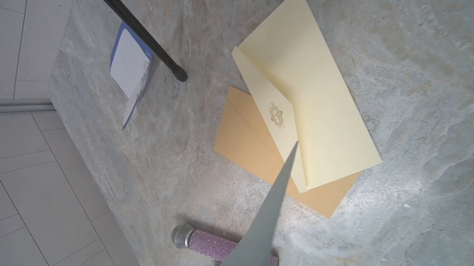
Operator: Sweeping your eyes across this photo in one direction, from which side, right or left, should you start so that the glittery pink microphone is seen before the cream envelope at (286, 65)?
Robot: left
Operator: If this photo were rotated 90 degrees clockwise, would the glittery pink microphone be below or above the cream envelope?
Robot: above
Operator: With a dark bar growing down from the image's top, would the glittery pink microphone stay uncovered longer than the cream envelope?
Robot: yes
